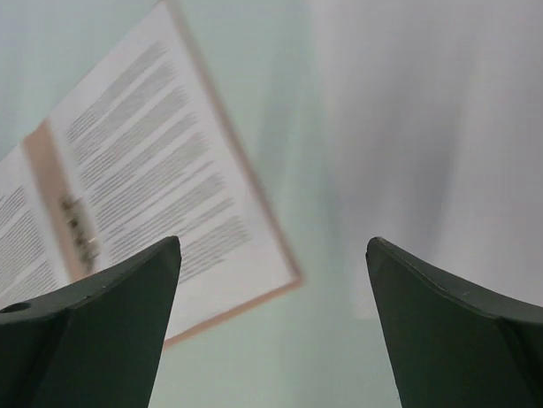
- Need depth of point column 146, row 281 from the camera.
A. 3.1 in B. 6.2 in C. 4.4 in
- C
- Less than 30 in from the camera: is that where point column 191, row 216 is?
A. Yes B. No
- A
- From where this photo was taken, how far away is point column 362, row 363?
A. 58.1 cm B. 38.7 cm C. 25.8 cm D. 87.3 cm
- C
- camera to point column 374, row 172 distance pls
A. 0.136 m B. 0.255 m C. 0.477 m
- B
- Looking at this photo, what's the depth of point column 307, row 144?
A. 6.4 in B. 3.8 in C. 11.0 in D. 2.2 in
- C
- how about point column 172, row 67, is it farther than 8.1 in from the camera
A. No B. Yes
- B
